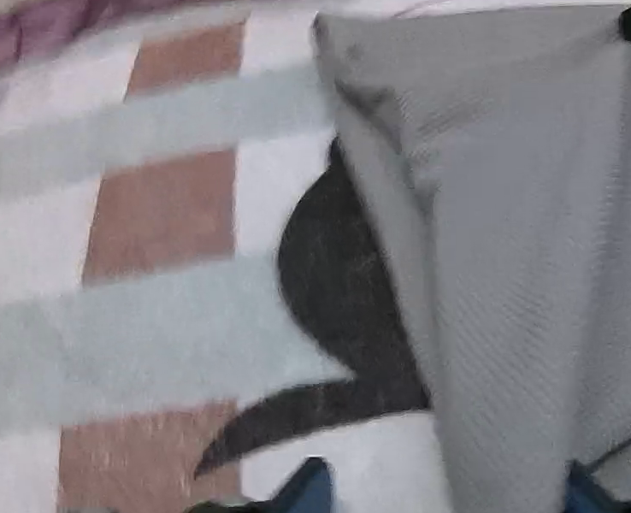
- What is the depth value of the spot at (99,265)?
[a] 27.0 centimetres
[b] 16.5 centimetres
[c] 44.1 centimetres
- a
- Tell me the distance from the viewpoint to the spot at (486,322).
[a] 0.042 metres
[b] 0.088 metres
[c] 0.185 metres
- c
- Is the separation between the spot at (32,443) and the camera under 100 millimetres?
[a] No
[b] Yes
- a
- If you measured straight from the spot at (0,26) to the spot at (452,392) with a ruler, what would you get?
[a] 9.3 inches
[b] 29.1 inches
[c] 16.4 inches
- c
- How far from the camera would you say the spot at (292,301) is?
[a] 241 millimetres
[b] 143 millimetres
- a
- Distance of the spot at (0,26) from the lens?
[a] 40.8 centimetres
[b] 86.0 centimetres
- a
